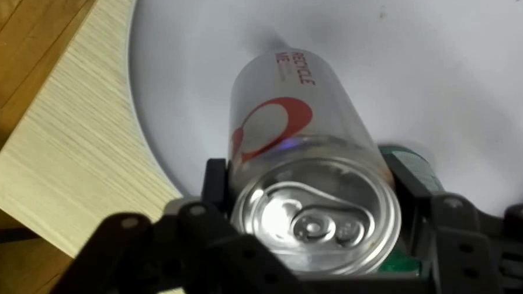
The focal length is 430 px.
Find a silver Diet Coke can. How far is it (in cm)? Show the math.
Pixel: (310, 177)
Opposite edges: (230, 165), (382, 158)
Size in the image = √((382 − 230)² + (165 − 158)²) = 152 px
True size ≈ 5.0 cm
Depth = focal length × true size ÷ size in the image = 430 × 5.0 ÷ 152 = 14.1 cm
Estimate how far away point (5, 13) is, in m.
1.061
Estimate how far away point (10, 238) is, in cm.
131.1
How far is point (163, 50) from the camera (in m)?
0.259
